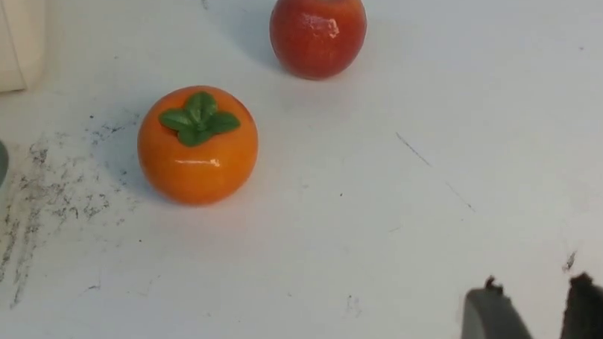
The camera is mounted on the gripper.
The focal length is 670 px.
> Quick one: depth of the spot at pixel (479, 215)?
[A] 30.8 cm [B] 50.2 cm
[B]
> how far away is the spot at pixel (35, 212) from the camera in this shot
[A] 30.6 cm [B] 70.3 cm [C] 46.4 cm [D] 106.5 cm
[C]
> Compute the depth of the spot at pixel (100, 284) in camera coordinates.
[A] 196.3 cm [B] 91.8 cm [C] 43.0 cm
[C]
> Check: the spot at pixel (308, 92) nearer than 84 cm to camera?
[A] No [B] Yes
[B]
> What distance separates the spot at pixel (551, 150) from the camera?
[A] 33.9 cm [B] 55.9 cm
[B]
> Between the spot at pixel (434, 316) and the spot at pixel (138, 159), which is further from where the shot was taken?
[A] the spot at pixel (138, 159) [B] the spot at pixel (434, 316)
[A]
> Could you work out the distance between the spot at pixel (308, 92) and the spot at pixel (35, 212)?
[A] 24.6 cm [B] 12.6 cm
[A]
